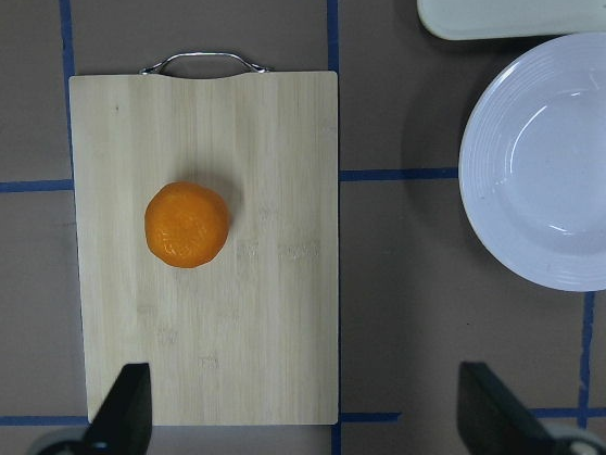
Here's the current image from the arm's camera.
[request] To come at the orange at pixel (187, 215) from its side facing away from the gripper, should you approach it from its right or left, in the camera's view?
[A] left
[B] right
[reply] A
[request] Would cropping away the right half of this picture keep the orange at pixel (187, 215) in view?
[A] no
[B] yes
[reply] B
